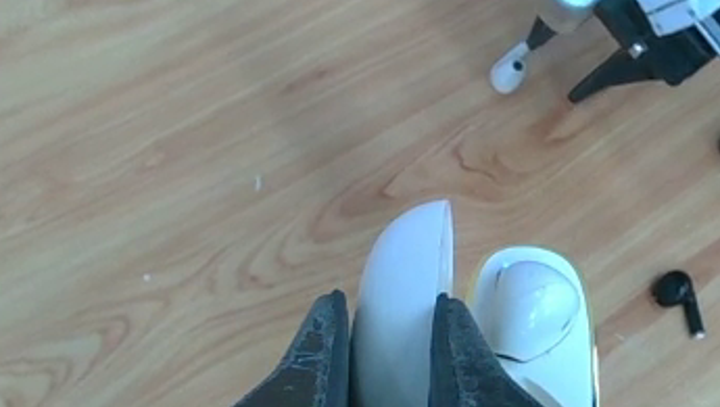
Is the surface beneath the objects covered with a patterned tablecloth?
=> No, the surface is bare and has a wood-grain appearance.
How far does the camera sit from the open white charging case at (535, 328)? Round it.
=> About 15 cm.
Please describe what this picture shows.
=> A wrist-mounted view shows dark gripper fingers around part of an open white case on a wood-grain surface, with a black earbud to the right and another robotic gripper near a white earbud at the upper right.
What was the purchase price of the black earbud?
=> The photo cannot show that.
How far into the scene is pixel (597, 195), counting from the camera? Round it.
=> About 42 cm.
